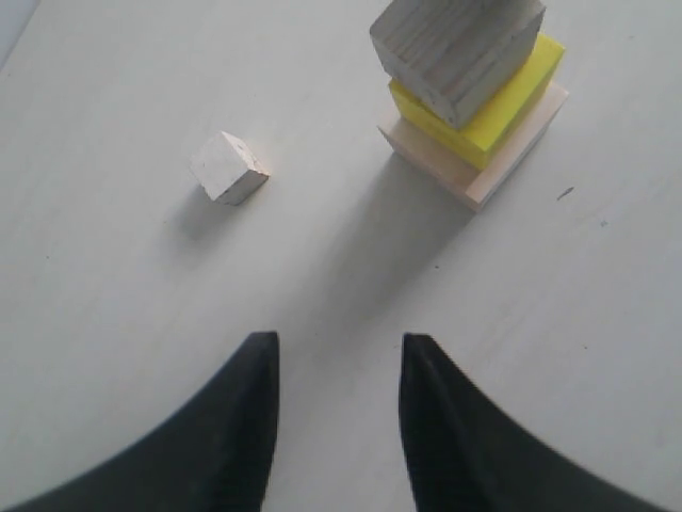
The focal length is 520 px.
Please report the distance between the lens and the point at (454, 400). Give it in cm. Round it.
Answer: Approximately 9 cm.
Could you check if the point at (74, 203) is closer to the camera than 30 cm?
Answer: no
What's the camera's distance to the point at (580, 460), in cm? Round it.
Answer: Around 36 cm.
Range to the point at (552, 444), in cm? Round it.
Answer: Its depth is about 37 cm.
Find the distance between the point at (492, 328) and the camera. Give it in cm. Round it.
Answer: The camera is 38 cm from the point at (492, 328).
depth from camera for the point at (322, 101)
Give it in cm. Round it.
Answer: Depth: 42 cm.
Please estimate how far the point at (580, 460) lies from the point at (552, 444). Give it in cm. Round it.
Answer: About 2 cm.
